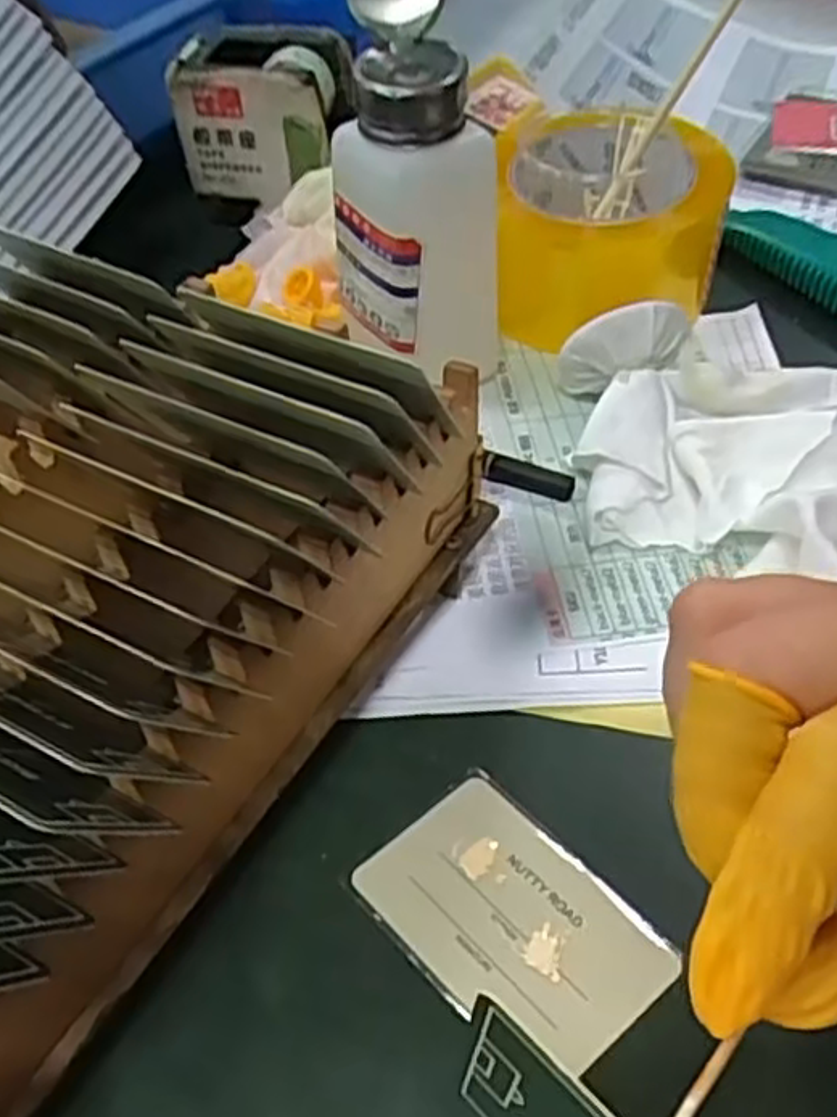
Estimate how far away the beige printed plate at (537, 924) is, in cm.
28.0
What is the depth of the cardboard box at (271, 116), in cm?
48.3
